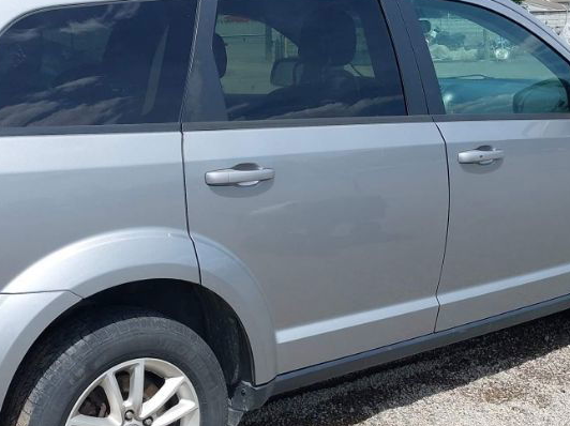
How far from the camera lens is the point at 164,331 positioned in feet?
9.27

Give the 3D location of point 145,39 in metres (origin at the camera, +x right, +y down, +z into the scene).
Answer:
(-0.46, -0.57, 2.92)

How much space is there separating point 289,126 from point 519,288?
5.01ft

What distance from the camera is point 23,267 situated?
251 centimetres

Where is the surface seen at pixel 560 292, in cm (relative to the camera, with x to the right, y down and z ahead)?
(131, 39, 438)

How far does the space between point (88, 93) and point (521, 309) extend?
7.78 feet

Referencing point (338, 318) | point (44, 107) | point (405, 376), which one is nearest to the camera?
point (44, 107)

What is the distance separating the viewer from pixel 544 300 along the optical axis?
4318mm

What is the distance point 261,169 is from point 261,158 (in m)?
0.04

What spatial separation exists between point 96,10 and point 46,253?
819 mm

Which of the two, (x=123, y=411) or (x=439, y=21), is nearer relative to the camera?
(x=123, y=411)

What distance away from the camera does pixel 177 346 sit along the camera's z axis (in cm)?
286

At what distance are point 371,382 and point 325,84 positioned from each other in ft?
5.42

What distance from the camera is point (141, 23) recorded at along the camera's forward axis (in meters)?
2.93

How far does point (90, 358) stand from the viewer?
265 centimetres

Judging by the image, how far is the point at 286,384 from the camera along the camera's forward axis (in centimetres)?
331

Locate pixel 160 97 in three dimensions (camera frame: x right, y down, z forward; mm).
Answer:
(-409, -376, 2906)

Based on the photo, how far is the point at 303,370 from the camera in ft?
11.0

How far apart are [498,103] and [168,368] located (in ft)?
6.53

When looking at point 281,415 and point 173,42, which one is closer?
point 173,42

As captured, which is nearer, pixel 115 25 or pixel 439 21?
pixel 115 25

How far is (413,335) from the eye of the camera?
3725mm

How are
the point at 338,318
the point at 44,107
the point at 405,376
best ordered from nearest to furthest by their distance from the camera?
1. the point at 44,107
2. the point at 338,318
3. the point at 405,376
